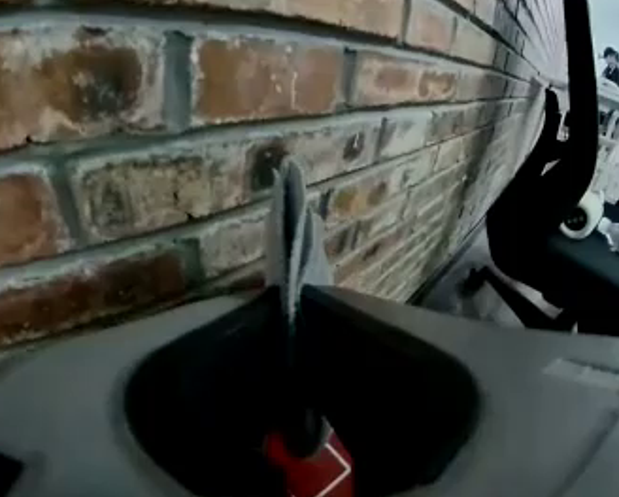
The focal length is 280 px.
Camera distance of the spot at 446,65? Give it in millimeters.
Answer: About 274 mm.
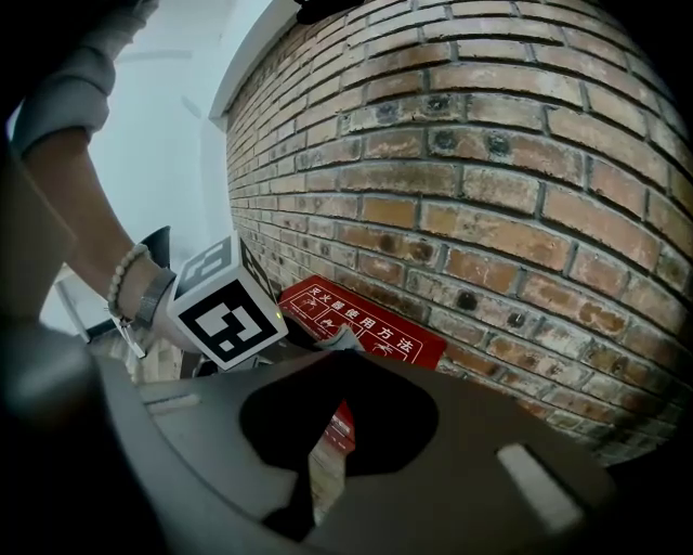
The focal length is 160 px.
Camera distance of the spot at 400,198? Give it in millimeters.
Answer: About 264 mm.
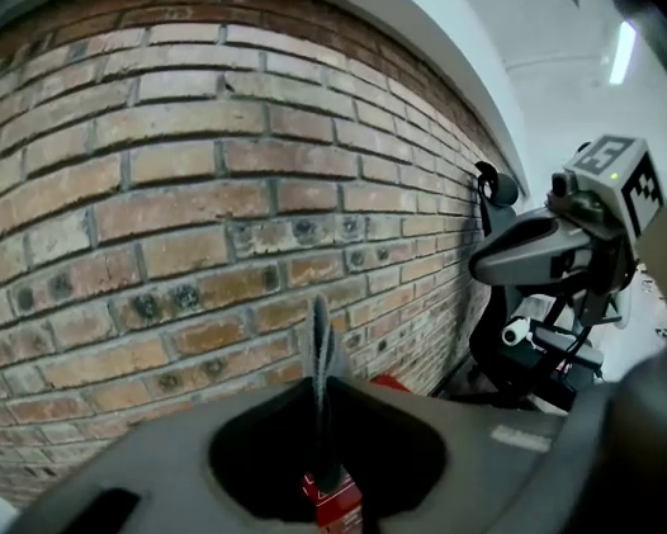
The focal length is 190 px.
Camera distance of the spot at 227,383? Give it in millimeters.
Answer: About 251 mm.
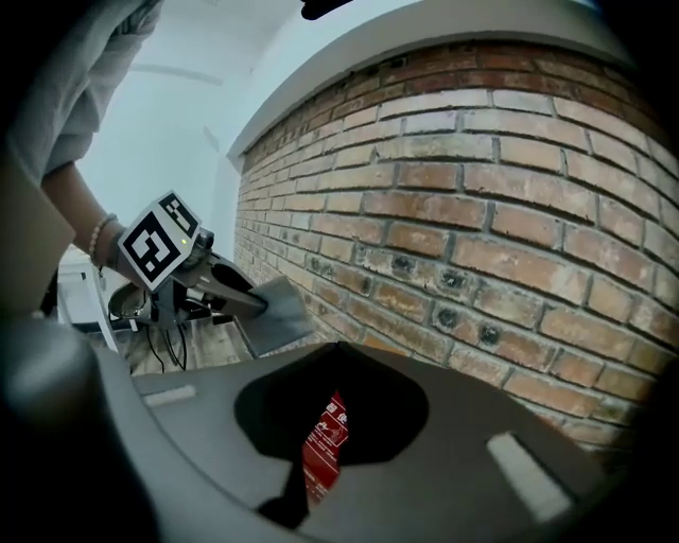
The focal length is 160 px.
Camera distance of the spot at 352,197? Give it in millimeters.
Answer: About 361 mm.
